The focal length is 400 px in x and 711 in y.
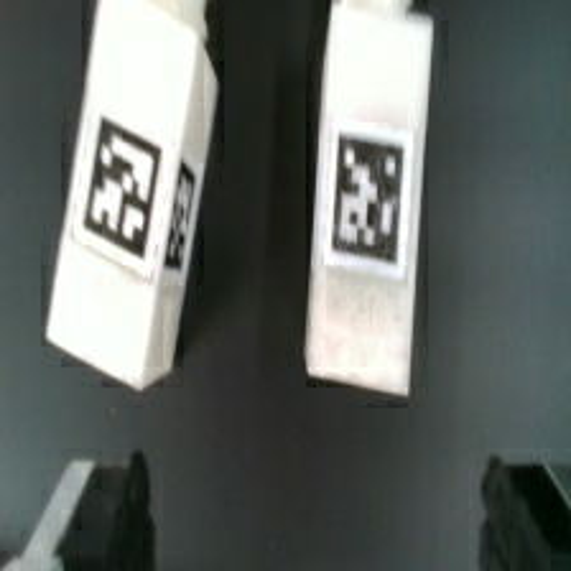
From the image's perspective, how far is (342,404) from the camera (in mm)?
152

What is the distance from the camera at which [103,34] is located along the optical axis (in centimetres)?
12.3

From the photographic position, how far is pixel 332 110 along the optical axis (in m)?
0.124

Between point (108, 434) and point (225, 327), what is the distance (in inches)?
1.93

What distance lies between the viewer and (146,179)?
0.123 m

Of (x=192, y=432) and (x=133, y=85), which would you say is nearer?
(x=133, y=85)

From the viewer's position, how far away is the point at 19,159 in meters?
0.153

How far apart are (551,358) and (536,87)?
0.058 metres

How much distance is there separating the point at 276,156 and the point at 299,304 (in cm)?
3.3

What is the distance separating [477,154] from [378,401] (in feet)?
0.212

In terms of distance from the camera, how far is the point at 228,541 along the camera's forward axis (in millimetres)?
151

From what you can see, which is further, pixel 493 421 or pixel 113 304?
pixel 493 421

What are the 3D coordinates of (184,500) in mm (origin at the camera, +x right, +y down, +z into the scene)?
(-39, 46, 151)

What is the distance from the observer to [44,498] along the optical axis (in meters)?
0.151

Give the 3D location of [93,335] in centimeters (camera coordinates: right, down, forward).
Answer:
(-6.0, 0.9, 12.2)

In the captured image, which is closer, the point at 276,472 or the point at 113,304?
the point at 113,304

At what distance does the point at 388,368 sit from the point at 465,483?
2.10 inches

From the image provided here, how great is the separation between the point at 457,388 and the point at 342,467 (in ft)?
0.151

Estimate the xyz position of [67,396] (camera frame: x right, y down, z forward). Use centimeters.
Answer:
(-8.3, 2.4, 15.2)

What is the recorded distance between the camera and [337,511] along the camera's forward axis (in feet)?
0.494

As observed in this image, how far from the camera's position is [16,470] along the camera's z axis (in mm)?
151
